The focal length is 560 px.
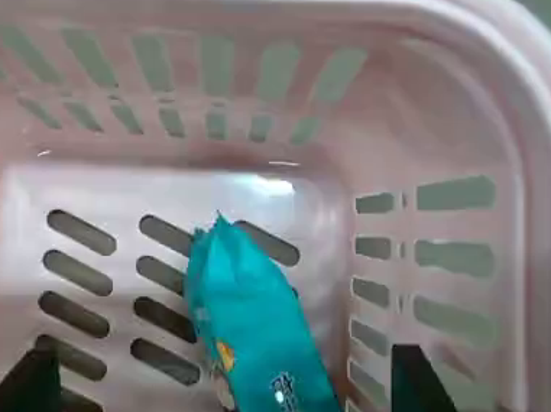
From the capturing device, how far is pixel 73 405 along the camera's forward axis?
252 mm

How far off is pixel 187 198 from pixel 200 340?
6.4 centimetres

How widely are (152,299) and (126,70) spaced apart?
12.9cm

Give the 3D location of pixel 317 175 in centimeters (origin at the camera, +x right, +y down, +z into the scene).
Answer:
(1.9, -1.4, 25.5)

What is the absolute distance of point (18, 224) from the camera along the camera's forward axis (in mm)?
251

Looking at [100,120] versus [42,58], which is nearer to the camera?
[42,58]

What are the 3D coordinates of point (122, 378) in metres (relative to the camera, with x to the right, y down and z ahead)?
(-0.068, 0.076, 0.253)

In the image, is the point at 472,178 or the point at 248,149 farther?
the point at 248,149

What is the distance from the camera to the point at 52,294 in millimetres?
254

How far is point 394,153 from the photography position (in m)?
0.17

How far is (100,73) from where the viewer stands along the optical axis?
16.1 centimetres

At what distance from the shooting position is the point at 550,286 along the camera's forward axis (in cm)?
10.6

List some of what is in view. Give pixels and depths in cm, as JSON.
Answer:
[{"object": "pink basket", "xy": [489, 168], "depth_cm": 12.0}, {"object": "teal snack", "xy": [265, 369], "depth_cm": 21.1}]

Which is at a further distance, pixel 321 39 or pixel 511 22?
pixel 321 39

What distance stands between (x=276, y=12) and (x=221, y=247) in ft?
0.38

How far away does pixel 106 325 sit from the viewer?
0.25 meters

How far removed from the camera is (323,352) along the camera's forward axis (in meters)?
0.25

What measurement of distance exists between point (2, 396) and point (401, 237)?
0.12m
